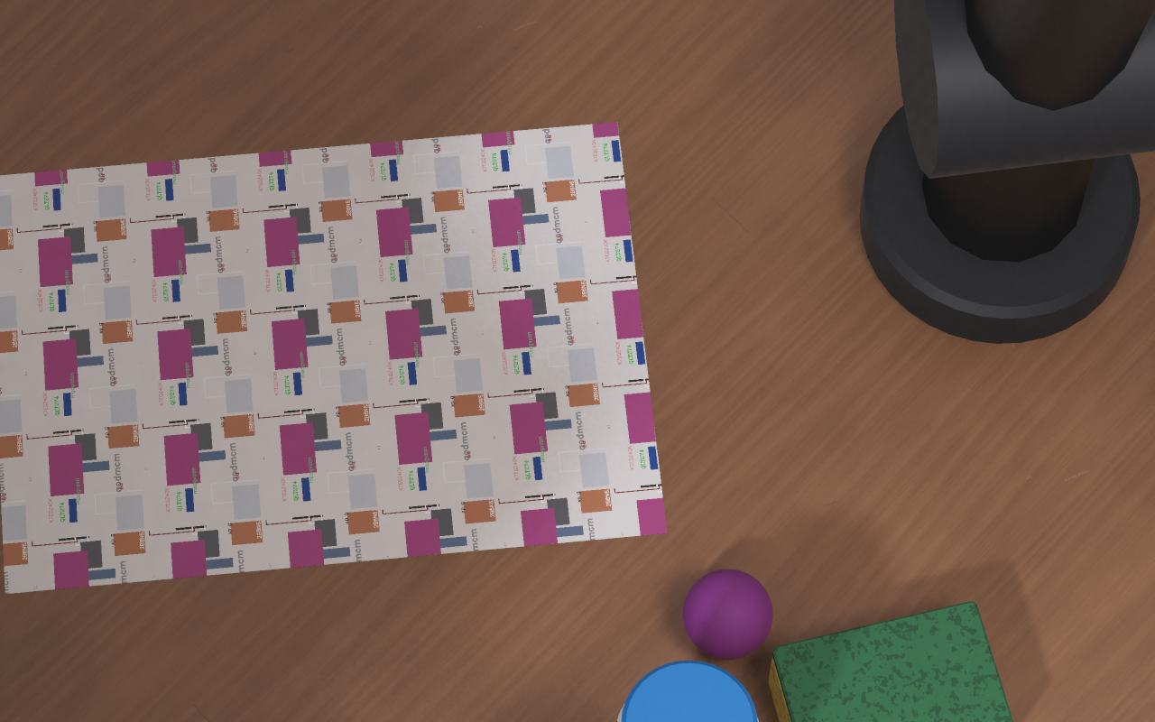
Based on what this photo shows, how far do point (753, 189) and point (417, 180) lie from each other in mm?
158

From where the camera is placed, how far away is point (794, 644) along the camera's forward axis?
166.8cm

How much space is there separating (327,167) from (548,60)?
11.8cm

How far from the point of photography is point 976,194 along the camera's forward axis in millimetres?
1704

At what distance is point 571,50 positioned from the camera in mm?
1836

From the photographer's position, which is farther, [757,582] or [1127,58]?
[757,582]

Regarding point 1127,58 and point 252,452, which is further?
point 252,452

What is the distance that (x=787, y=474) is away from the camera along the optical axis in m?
1.75

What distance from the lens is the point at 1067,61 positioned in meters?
1.55

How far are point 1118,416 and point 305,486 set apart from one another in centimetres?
37.1

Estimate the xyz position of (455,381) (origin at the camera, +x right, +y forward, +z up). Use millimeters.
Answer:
(-56, 1763, -9)

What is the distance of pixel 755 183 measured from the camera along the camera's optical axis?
1.81m

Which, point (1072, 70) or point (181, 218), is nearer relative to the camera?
point (1072, 70)

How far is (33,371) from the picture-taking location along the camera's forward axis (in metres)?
1.76

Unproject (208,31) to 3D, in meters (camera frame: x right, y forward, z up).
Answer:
(-0.176, 1.838, 0.157)

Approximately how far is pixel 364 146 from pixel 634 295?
14.8cm

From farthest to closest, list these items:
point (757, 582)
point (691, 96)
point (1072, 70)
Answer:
point (691, 96) > point (757, 582) > point (1072, 70)

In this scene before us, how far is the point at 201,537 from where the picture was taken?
5.677 ft

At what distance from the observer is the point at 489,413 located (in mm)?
1757

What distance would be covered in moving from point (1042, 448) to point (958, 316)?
71 mm

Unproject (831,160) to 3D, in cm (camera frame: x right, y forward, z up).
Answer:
(11.9, 181.2, 9.4)

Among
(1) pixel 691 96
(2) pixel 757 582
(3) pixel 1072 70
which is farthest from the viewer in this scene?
(1) pixel 691 96

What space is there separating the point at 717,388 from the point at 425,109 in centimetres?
19.8
